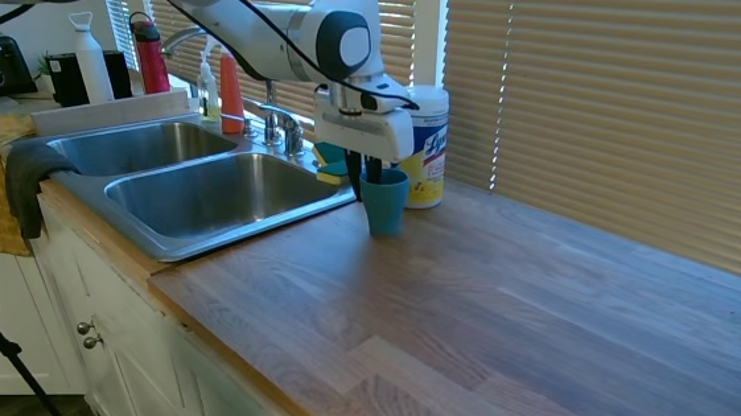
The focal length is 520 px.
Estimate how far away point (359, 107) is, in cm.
76.0
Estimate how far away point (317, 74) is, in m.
0.668
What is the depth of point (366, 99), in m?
0.745
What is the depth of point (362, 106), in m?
0.755
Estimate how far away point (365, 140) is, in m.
0.810
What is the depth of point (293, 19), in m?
0.651
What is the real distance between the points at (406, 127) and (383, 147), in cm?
4.7
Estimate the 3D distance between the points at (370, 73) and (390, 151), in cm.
11.3
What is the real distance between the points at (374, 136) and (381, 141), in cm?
1.5
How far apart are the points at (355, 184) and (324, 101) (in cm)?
14.4
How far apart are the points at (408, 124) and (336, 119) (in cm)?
14.0
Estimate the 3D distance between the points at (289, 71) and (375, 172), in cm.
21.8
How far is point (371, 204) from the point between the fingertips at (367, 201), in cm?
2.5
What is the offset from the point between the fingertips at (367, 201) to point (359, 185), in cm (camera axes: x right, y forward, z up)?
-1.4, -0.8, 2.6
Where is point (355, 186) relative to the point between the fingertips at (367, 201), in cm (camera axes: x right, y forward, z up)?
-2.0, -1.2, 2.3
